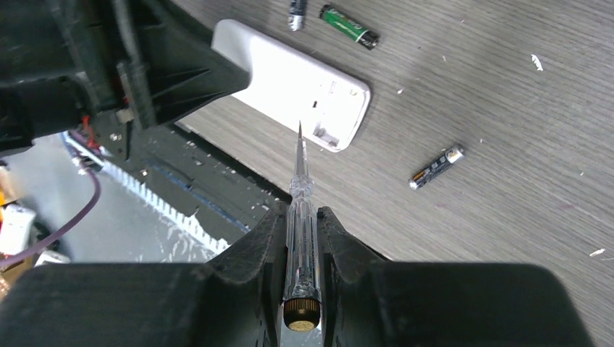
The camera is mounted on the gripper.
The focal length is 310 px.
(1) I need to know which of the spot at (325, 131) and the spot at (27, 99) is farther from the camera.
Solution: The spot at (27, 99)
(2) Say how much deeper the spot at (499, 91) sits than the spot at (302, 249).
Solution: Approximately 78 mm
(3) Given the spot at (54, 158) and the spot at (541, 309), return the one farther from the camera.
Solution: The spot at (54, 158)
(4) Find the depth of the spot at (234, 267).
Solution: Approximately 72 mm
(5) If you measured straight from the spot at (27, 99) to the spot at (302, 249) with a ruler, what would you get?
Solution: Approximately 391 mm
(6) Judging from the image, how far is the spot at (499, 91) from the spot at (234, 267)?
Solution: Approximately 187 mm
